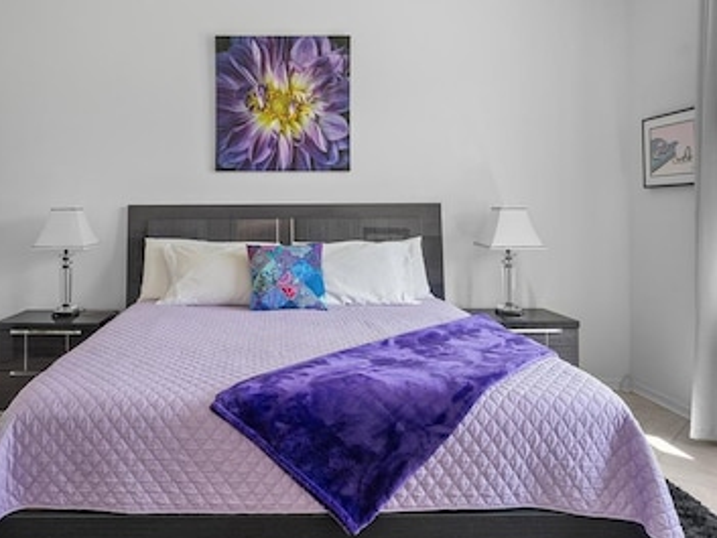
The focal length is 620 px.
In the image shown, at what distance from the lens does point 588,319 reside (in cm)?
436

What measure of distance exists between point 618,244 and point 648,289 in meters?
0.34

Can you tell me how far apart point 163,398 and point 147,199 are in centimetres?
238

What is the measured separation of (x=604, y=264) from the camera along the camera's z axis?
435 centimetres

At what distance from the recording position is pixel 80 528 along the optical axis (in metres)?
1.69

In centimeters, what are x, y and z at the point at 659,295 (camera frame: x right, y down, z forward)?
(178, 14, 411)

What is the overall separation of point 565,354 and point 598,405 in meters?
1.83

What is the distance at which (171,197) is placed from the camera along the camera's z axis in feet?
12.8

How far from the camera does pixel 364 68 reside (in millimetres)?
4011

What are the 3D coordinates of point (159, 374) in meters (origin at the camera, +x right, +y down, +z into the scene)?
(-0.65, 0.34, 1.96)

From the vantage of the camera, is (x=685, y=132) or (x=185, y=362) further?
(x=685, y=132)

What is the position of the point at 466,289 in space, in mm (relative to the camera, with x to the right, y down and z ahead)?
(670, 120, 4226)

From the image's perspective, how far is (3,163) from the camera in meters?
3.70

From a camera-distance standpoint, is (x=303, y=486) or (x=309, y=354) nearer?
(x=303, y=486)

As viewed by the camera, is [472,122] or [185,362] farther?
[472,122]

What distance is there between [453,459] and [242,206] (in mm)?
2482

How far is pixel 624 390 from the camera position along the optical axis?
4.39m

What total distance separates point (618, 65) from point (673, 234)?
116cm

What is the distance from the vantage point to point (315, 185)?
13.2ft

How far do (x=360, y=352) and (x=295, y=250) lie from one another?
123 cm

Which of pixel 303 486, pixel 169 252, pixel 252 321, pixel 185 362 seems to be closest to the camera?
pixel 303 486

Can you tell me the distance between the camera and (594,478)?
1.93 metres

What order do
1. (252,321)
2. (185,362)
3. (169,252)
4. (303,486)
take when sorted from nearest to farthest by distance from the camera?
1. (303,486)
2. (185,362)
3. (252,321)
4. (169,252)
